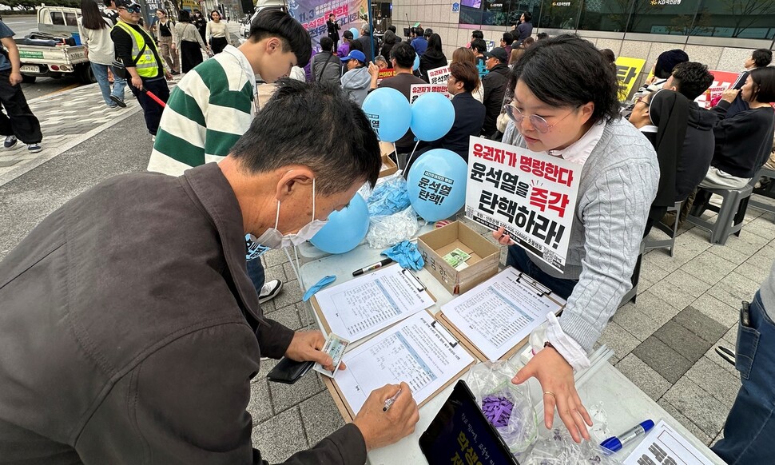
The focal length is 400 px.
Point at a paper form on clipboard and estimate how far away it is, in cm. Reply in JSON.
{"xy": [371, 302], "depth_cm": 105.9}
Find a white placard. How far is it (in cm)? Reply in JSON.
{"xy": [523, 196], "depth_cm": 103.2}
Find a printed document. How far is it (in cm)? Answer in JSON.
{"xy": [403, 361], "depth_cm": 89.6}
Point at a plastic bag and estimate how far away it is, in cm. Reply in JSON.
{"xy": [504, 403], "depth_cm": 76.9}
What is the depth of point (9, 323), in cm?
53.4
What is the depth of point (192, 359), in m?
0.52
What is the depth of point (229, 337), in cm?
55.0
